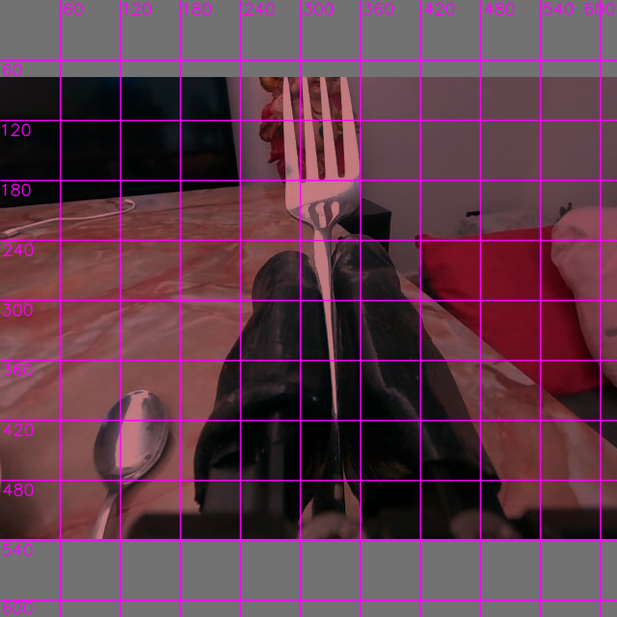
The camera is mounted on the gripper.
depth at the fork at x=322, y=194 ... 11 centimetres
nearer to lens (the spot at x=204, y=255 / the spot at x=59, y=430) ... The spot at x=59, y=430
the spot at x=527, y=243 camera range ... 80 centimetres
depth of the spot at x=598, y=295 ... 59 centimetres
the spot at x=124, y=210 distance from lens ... 71 centimetres
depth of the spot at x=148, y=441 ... 22 centimetres
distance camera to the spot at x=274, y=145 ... 116 centimetres
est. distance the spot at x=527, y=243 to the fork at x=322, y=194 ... 83 centimetres
